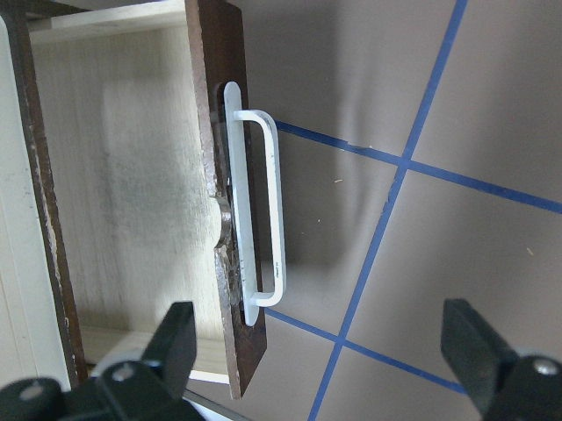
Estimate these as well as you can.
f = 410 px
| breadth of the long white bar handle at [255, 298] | 4 centimeters |
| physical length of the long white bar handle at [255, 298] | 16 centimeters |
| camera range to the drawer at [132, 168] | 39 centimeters |
